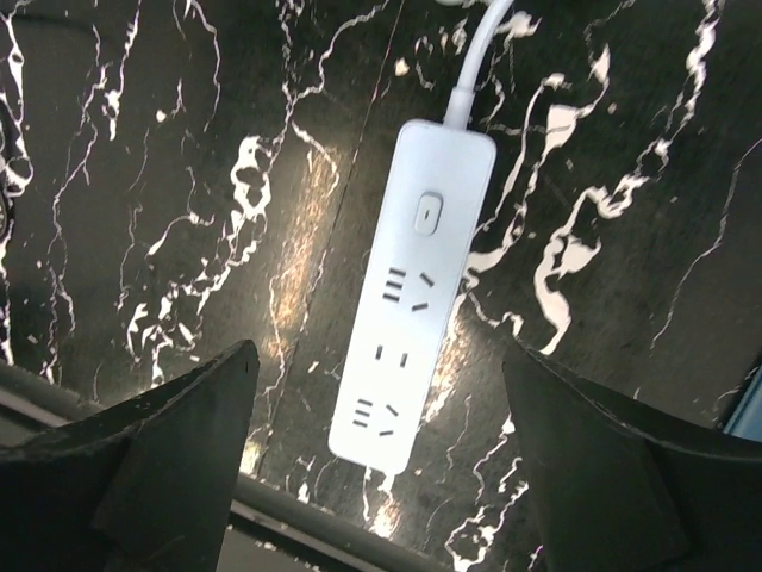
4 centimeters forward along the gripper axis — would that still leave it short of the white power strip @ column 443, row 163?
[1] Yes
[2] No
1
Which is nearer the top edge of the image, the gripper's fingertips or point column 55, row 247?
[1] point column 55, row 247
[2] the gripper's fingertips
1
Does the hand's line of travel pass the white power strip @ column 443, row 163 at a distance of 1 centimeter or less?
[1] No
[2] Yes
1
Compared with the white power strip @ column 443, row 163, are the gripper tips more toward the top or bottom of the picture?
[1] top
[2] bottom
2
